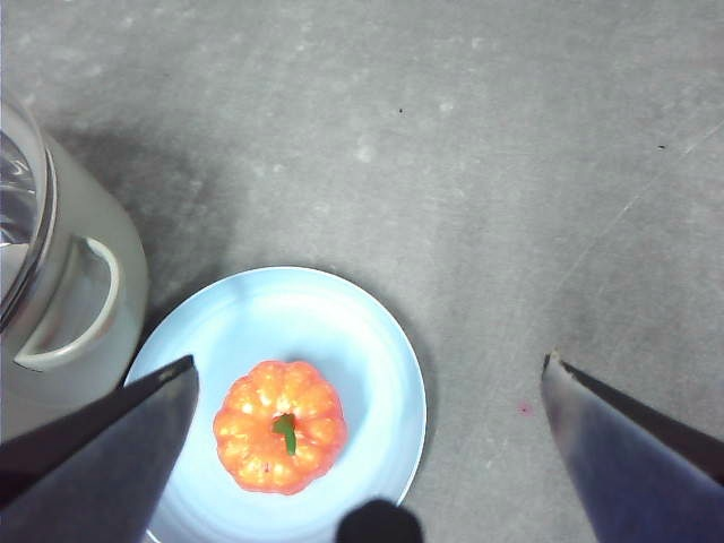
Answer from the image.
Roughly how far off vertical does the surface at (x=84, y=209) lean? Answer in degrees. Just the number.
8
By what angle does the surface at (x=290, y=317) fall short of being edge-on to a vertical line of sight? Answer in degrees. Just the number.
78
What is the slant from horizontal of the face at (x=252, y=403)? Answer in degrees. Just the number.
3
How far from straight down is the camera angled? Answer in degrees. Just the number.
23
